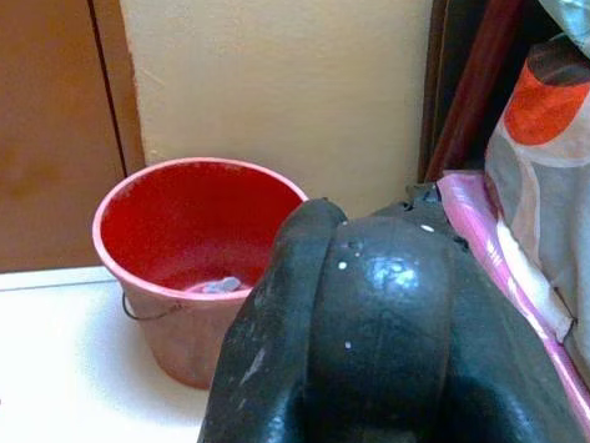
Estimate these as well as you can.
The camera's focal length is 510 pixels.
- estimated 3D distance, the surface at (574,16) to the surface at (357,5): 28 centimetres.
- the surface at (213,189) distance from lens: 83 centimetres.
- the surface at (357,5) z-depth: 68 centimetres.
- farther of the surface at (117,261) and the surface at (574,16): The surface at (117,261).
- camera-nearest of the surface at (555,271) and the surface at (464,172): The surface at (555,271).
